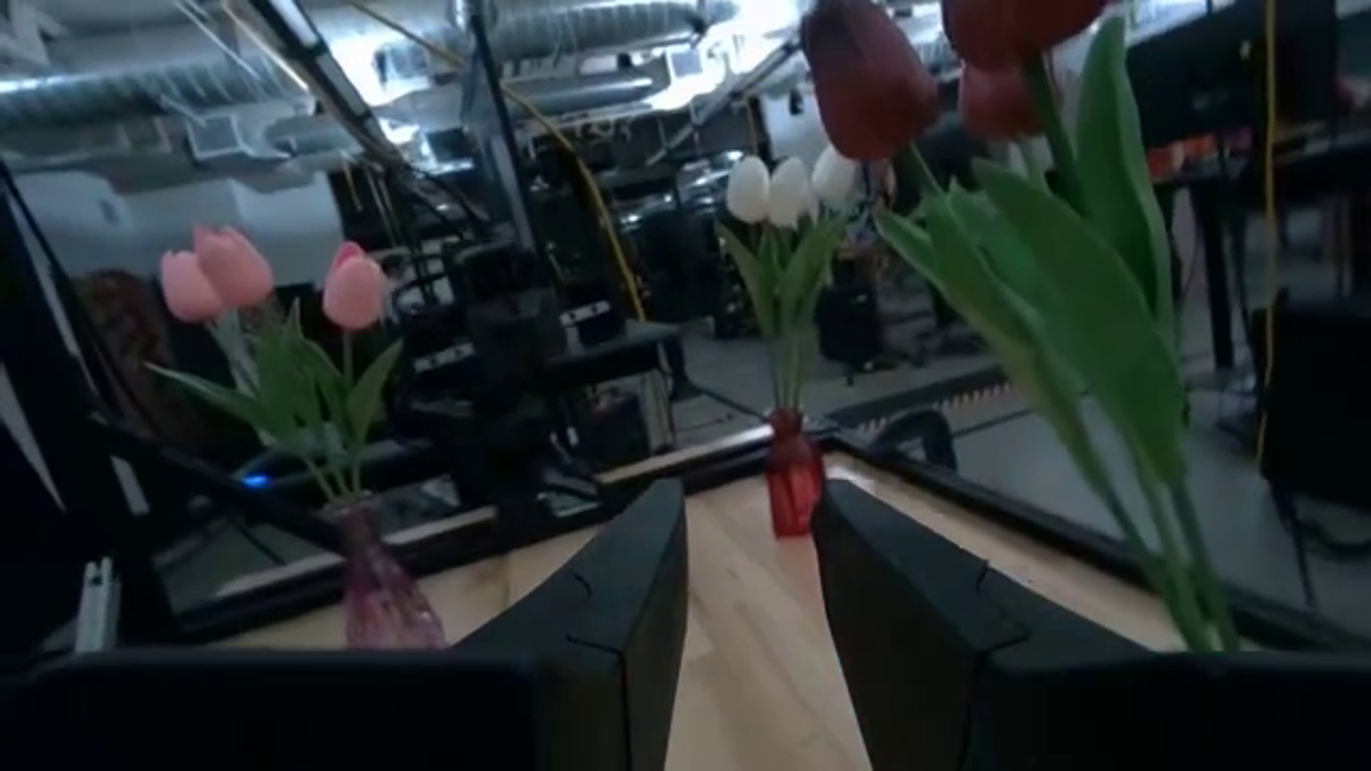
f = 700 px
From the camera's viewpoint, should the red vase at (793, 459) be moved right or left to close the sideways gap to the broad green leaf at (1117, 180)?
Right.
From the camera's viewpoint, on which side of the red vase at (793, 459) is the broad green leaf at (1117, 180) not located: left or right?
Left.
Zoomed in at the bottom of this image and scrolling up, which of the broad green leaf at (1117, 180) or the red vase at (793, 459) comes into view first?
The red vase.
